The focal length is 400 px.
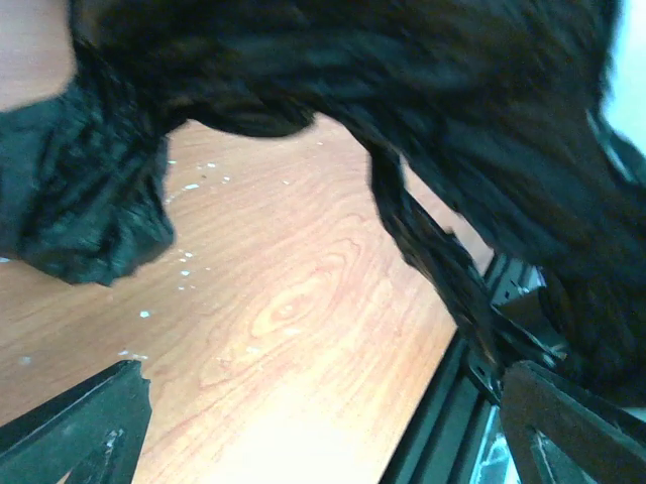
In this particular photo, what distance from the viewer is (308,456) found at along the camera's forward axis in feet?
0.828

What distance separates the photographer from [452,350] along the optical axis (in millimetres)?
390

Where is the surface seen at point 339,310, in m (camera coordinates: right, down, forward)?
(0.017, 0.057, 0.335)

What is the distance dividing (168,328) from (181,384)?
0.036 metres

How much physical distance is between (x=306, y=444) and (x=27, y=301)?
0.185 m

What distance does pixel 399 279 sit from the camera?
0.403m

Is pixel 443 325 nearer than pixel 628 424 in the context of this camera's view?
No

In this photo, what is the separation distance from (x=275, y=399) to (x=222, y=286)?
0.086 metres

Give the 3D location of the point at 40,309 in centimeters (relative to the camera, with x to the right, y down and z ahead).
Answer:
(-15.3, 3.6, 21.5)

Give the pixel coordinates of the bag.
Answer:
(404,111)

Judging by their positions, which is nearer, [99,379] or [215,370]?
[99,379]

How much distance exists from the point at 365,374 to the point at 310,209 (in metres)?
0.162

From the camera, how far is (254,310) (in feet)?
0.950

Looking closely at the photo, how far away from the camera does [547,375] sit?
79mm

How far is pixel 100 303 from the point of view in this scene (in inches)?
9.19

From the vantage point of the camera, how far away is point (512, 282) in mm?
519

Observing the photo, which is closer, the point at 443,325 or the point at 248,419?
the point at 248,419

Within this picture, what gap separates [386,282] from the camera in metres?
0.389
